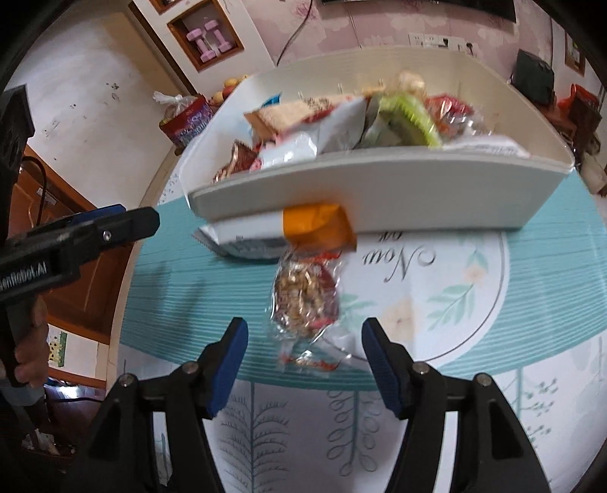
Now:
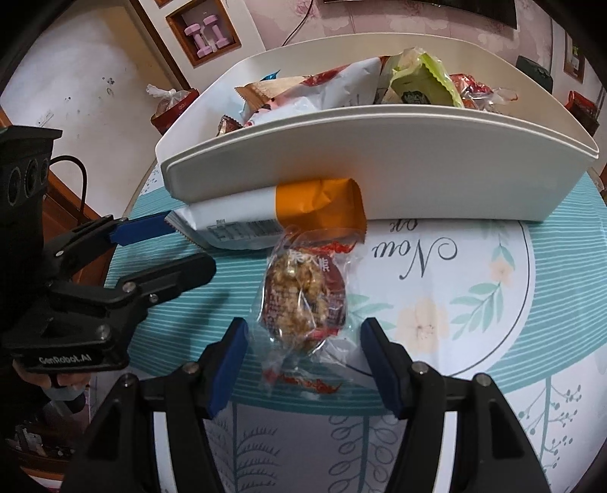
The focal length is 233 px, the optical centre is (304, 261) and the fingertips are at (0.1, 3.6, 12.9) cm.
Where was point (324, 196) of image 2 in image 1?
[320, 219]
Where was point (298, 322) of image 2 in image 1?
[301, 315]
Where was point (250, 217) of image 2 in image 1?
[263, 235]
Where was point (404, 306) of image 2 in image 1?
[387, 304]
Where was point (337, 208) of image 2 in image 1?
[331, 228]
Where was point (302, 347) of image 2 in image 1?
[306, 335]
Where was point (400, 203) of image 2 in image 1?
[384, 219]
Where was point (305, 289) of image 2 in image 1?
[304, 290]
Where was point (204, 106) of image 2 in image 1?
[215, 132]
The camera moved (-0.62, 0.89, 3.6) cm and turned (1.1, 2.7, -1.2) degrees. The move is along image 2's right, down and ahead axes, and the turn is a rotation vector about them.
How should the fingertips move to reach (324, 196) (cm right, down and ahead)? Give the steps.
Same point in image 1: (320, 219)
Lens distortion: small
Corrected for the turn = (320, 219) rotated by (-1.1, -2.7, 1.2) degrees = (310, 224)
Disparity in y = 224 − 196 = 28 px
Pixels from centre = 224 − 261 = -37 px
Depth = (focal length × move down − pixels from centre × move ahead) / disparity = (233 × 0.89 − (-37) × 3.6) / 28 = (207.37 − (-133.2)) / 28 = 340.57 / 28 = 12.2 cm
Right of the camera = (x − centre x) × depth / focal length = (324 − 304) × 12.2 / 233 = 1.0 cm
Down from the camera = (y − centre y) × depth / focal length = (196 − 261) × 12.2 / 233 = -3.4 cm
Offset = (right, down, depth) − fingertips = (1.0, -3.4, 12.2) − (0.1, 3.6, 12.9) = (0.9, -7.0, -0.7) cm
Between the fingers? no
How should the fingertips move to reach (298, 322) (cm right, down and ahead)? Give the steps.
Same point in image 1: (301, 315)
Lens distortion: small
Corrected for the turn = (301, 315) rotated by (-1.1, -2.7, 1.2) degrees = (289, 320)
Disparity in x = 289 − 298 = -9 px, too small to triangulate
Depth ≈ 11.5 cm
Right of the camera = (x − centre x) × depth / focal length = (298 − 304) × 11.5 / 233 = -0.3 cm
Down from the camera = (y − centre y) × depth / focal length = (322 − 261) × 11.5 / 233 = 3.0 cm
Offset = (right, down, depth) − fingertips = (-0.3, 3.0, 11.5) − (0.1, 3.6, 12.9) = (-0.4, -0.6, -1.4) cm
Between the fingers? yes
